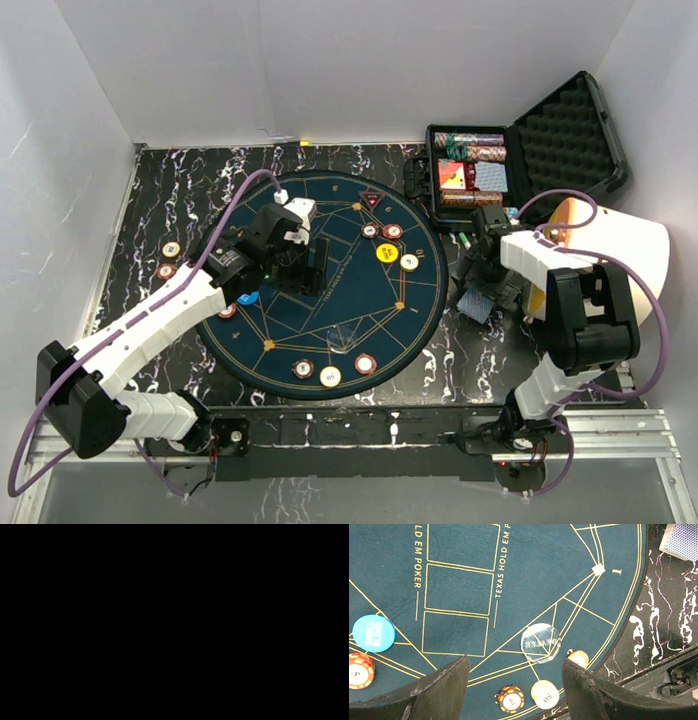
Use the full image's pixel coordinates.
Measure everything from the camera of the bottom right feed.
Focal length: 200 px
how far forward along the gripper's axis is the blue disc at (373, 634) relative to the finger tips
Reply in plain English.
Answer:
Something like 8.4 cm.
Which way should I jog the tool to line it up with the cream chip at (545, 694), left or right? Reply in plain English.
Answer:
The answer is right.
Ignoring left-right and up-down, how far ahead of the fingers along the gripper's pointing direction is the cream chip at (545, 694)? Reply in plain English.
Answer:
The cream chip at (545, 694): 4.9 cm.
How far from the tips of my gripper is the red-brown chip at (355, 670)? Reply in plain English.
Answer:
It measures 23.0 cm.
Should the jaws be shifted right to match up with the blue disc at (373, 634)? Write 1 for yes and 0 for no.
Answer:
0
